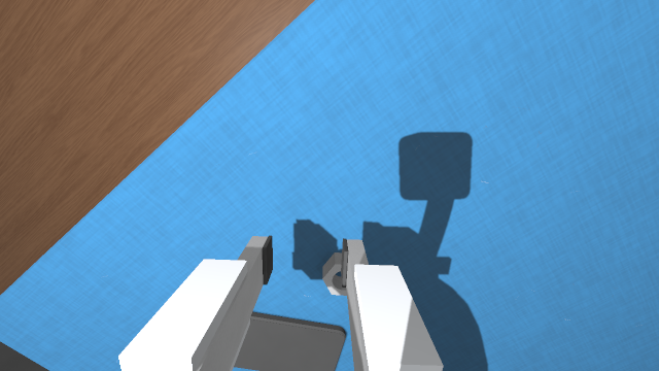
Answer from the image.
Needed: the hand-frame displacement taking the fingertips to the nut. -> It's 1.3 cm to the right, 4.8 cm down and 5.2 cm forward.
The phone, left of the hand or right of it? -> I'd say left.
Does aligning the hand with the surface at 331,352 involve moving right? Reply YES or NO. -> YES.
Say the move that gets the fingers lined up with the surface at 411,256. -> Shift 8.7 cm to the right and 4.3 cm down.
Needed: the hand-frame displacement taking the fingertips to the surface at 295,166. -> 1.4 cm to the left, 4.1 cm up and 6.1 cm forward in the hand's frame.
